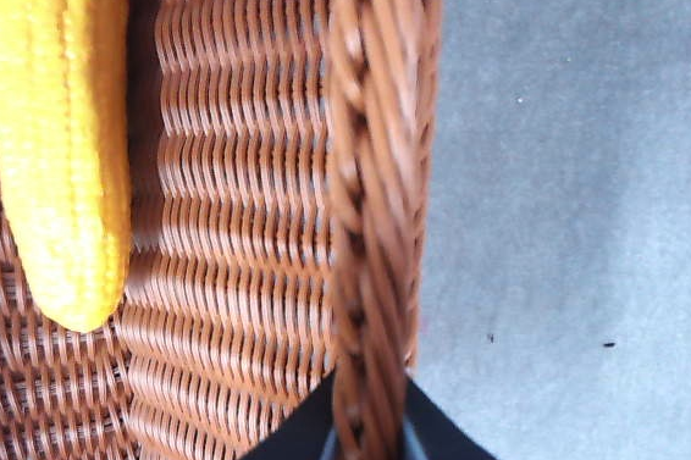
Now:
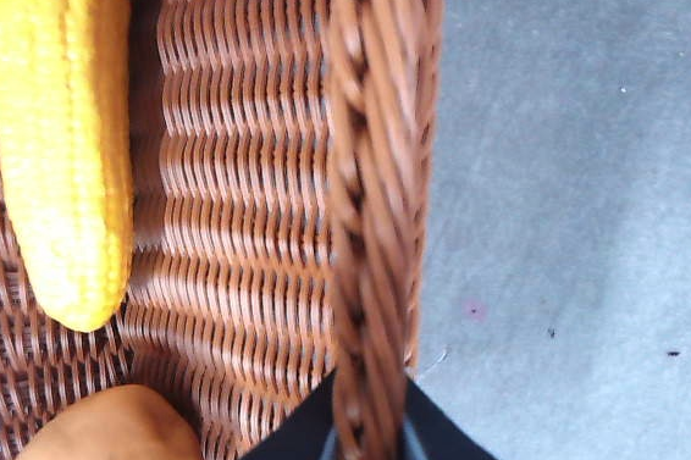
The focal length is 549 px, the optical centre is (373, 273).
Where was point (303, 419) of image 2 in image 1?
on the gripper
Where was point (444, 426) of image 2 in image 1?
on the gripper
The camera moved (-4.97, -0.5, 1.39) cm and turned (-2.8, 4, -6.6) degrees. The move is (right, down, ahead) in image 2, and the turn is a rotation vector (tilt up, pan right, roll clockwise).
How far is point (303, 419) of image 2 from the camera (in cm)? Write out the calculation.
In image 1: it moves with the camera, so can't triangulate
Depth ≈ 9.9 cm
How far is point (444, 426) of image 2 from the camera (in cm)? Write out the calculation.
In image 1: it moves with the camera, so can't triangulate
Depth ≈ 10.0 cm
